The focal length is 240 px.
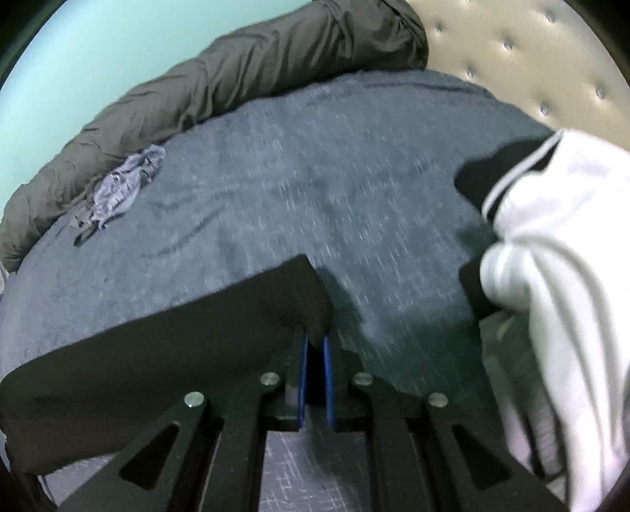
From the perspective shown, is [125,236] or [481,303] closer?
[481,303]

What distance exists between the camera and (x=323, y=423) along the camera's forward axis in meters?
0.122

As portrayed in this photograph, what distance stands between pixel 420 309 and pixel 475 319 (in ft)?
0.135

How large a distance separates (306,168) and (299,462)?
0.273 m

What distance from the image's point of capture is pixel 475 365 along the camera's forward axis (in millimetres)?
121

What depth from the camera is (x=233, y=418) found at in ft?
0.189

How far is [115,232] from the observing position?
292 millimetres

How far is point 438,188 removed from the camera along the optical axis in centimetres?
20.7

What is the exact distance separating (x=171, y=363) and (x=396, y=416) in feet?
0.475

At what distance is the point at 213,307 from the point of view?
0.158 m

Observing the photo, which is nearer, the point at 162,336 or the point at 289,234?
the point at 162,336

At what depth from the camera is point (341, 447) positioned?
112 millimetres

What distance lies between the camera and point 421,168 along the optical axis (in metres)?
0.225

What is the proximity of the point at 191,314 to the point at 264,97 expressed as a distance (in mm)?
521

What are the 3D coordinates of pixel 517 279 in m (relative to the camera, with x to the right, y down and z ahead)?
(0.087, 0.004, 0.077)

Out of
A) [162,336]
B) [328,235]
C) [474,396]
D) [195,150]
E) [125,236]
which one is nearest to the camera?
[474,396]

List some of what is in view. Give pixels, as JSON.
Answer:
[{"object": "tufted headboard", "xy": [531, 51]}]

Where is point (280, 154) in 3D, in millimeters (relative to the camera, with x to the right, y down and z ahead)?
(-46, -150, 287)
